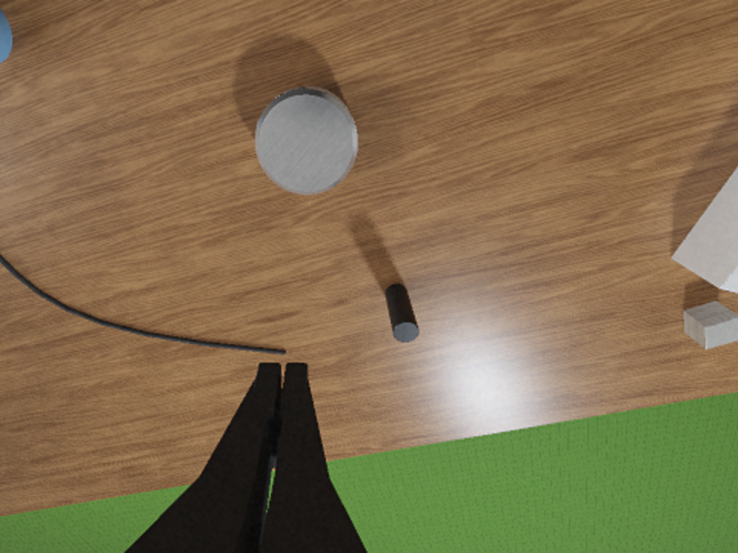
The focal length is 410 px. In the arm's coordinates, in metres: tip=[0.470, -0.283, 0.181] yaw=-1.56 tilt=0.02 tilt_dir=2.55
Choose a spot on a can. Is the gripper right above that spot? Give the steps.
Can: at (306, 140)
Going straight down, the gripper lands at: (319, 149)
Gap right in the image: about -0.010 m
Gap up in the image: about 0.007 m
Image right, in the arm's axes = (cos(yaw), sin(yaw)) = (cos(-1.56), sin(-1.56)) = (0.011, -1.000)
Image up, in the arm's axes = (-sin(yaw), cos(yaw)) = (1.000, 0.011)
Move = gap right * image right + gap up * image up = -0.010 * (0.011, -1.000) + 0.007 * (1.000, 0.011) = (0.007, 0.010) m
Target = tip + move = (0.470, -0.283) + (0.007, 0.010) = (0.477, -0.273) m
Distance to move = sqrt(0.007^2 + 0.010^2) = 0.012 m
Lined up (within 0.02 m)? 0.012 < 0.02, so yes
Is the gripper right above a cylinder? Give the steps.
Cylinder: at (402, 314)
Going straight down, the gripper lands at: (319, 149)
Gap right in the image: about 0.078 m
Gap up in the image: about -0.145 m
Image right, in the arm's axes = (cos(yaw), sin(yaw)) = (cos(-1.56), sin(-1.56)) = (0.011, -1.000)
Image up, in the arm's axes = (-sin(yaw), cos(yaw)) = (1.000, 0.011)
Move = gap right * image right + gap up * image up = 0.078 * (0.011, -1.000) + (-0.145) * (1.000, 0.011) = (-0.144, -0.080) m
Target = tip + move = (0.470, -0.283) + (-0.144, -0.080) = (0.326, -0.363) m
Distance to move = sqrt((-0.144)^2 + (-0.080)^2) = 0.165 m
Lined up (within 0.02 m)? 0.165 >= 0.02, so no
